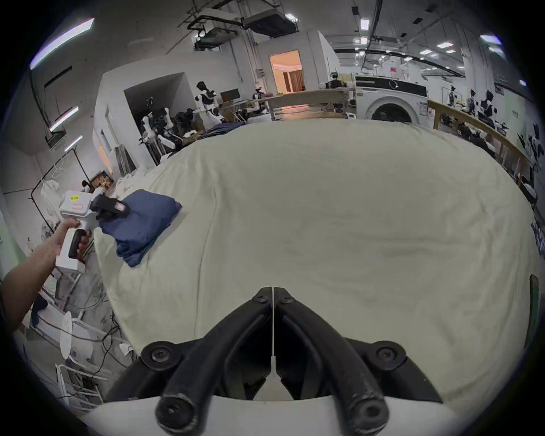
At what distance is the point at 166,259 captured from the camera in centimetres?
22.6

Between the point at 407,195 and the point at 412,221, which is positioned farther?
the point at 407,195

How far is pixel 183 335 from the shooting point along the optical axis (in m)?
0.137

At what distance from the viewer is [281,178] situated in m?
0.324

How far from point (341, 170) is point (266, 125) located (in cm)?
72.9

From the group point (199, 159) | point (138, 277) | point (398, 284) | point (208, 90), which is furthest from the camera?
point (208, 90)

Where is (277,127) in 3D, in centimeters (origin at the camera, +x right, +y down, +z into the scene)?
(2.5, -45.4, 72.7)

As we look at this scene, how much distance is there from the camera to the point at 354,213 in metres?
0.215

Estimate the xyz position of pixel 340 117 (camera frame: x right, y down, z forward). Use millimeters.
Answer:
(686, -1010, 1328)

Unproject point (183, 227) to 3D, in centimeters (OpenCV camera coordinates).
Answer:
(-16.9, 1.8, 27.6)

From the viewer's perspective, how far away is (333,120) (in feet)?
2.326

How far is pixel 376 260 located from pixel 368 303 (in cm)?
5.3

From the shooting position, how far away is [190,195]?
1.187 ft

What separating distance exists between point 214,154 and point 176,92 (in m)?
5.474

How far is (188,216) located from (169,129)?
126.93 inches

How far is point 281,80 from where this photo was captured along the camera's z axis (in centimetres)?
483.8

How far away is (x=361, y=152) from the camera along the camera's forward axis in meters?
0.355

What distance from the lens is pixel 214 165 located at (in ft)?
1.534

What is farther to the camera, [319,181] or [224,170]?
[224,170]

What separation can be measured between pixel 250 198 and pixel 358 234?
0.191m

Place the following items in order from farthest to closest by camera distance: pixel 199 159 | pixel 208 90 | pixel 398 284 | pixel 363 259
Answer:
pixel 208 90
pixel 199 159
pixel 363 259
pixel 398 284

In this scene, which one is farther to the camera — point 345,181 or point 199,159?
point 199,159

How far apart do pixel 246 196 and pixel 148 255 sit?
0.747 feet
